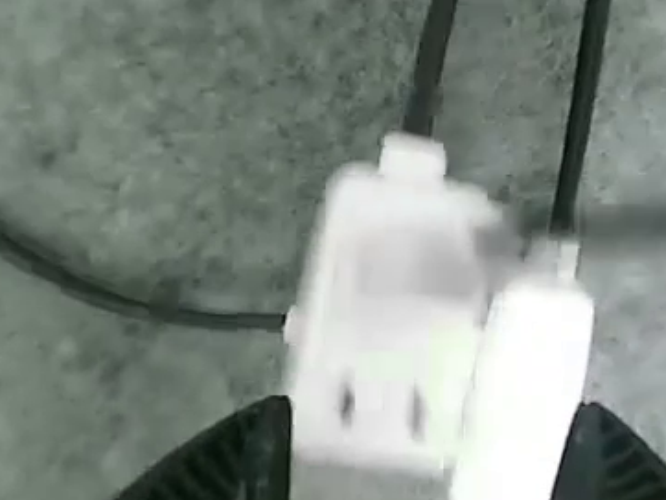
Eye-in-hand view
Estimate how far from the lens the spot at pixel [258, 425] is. Roughly 117mm.
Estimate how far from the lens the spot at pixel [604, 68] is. Roughly 168mm.
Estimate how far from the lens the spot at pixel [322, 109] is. Roughly 171mm.
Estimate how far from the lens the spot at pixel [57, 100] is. Roughly 171mm.
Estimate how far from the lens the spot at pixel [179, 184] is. Roughly 175mm.
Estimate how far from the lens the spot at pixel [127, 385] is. Roughly 186mm.
